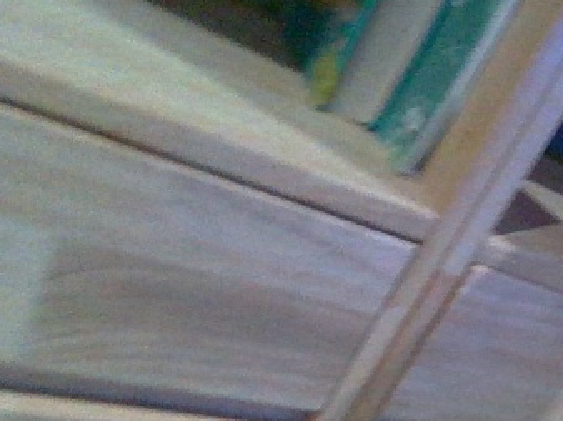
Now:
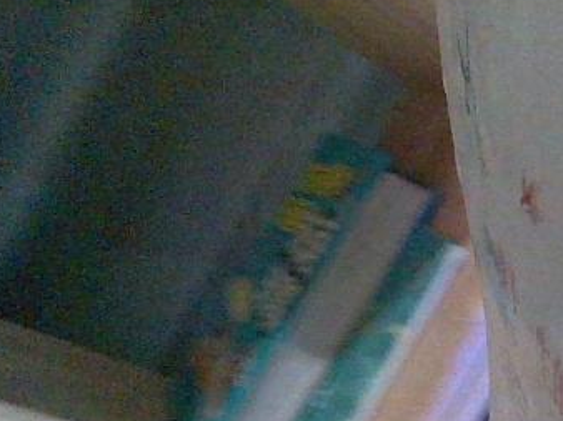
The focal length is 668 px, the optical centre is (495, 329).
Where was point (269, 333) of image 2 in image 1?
out of view
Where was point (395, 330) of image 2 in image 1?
out of view
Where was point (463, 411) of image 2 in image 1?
out of view
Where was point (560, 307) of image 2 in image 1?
out of view
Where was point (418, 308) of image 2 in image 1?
out of view
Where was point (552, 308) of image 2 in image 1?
out of view
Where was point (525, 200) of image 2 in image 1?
out of view
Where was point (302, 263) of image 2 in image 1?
out of view
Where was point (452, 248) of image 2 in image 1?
out of view
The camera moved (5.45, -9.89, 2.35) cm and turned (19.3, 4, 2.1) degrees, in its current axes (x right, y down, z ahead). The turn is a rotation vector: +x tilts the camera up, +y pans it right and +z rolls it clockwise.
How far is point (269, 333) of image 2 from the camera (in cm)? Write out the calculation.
Match in image 1: out of view, so can't triangulate
Depth by eye ≈ 42.6 cm
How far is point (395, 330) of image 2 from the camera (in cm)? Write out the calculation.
Match in image 1: out of view, so can't triangulate
Depth by eye ≈ 37.0 cm
